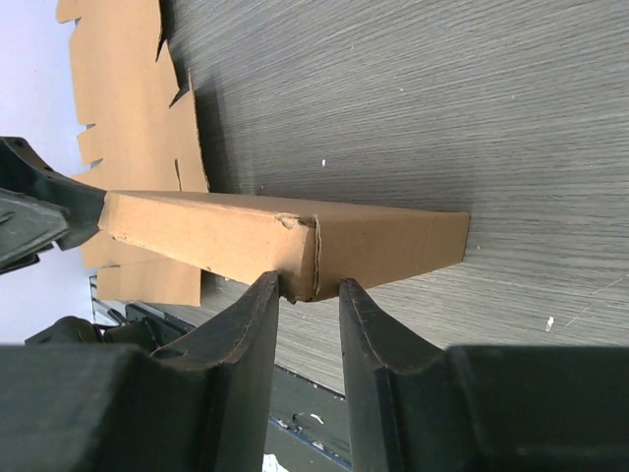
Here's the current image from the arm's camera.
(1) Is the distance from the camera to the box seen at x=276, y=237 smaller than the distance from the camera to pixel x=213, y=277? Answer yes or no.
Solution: yes
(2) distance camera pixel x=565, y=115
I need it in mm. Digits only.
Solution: 186
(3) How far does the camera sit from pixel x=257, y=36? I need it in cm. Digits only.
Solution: 33.6
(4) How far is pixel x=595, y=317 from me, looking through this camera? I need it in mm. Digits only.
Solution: 188
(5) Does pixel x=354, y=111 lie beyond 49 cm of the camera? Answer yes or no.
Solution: no
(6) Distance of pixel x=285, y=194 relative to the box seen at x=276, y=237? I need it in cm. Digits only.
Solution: 19.4
